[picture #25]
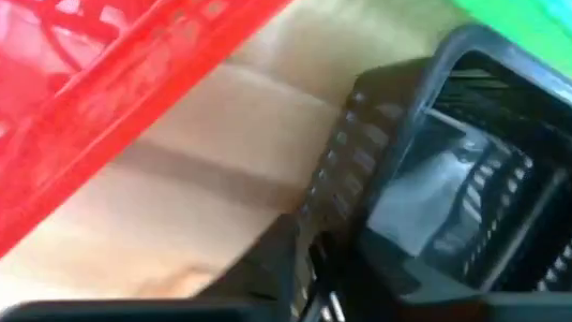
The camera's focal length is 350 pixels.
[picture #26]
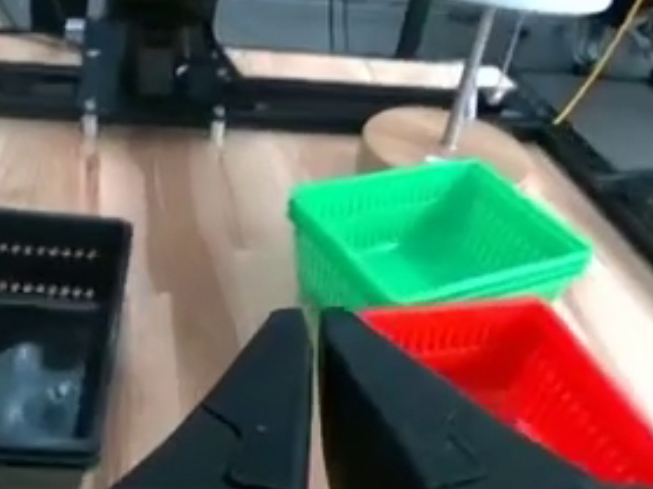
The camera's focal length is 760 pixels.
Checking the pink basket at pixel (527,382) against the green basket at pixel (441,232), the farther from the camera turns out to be the green basket.
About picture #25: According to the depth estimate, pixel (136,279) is fourteen centimetres from the camera.
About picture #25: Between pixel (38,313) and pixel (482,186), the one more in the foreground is pixel (38,313).
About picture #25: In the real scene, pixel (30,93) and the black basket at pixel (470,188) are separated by seventeen centimetres, point to point.
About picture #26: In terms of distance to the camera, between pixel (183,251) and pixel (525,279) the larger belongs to pixel (183,251).
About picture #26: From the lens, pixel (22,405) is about thirty-six centimetres away.
